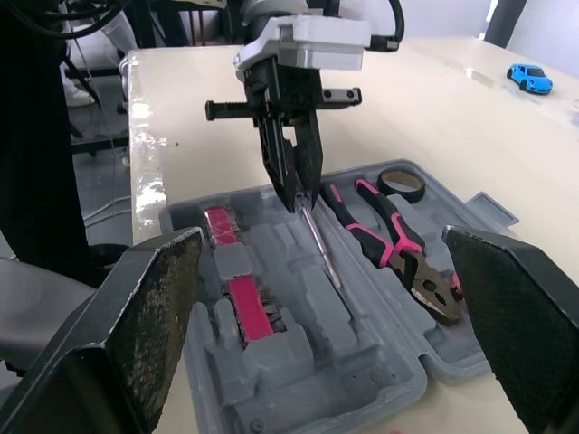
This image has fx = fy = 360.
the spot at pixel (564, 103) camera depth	54 centimetres
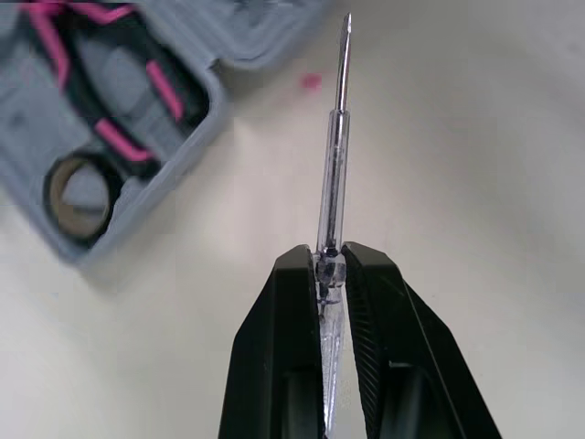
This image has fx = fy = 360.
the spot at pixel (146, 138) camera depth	16 centimetres
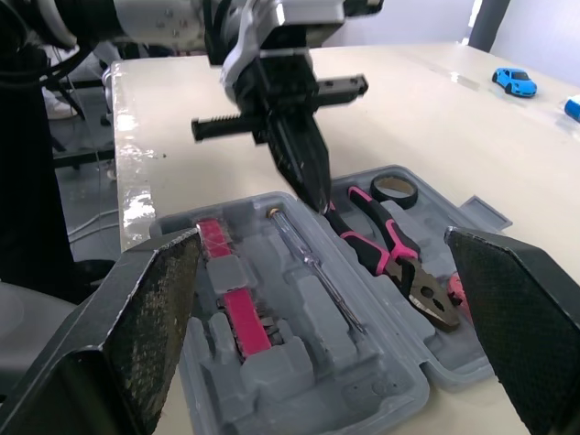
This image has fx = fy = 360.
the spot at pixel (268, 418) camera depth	18 centimetres
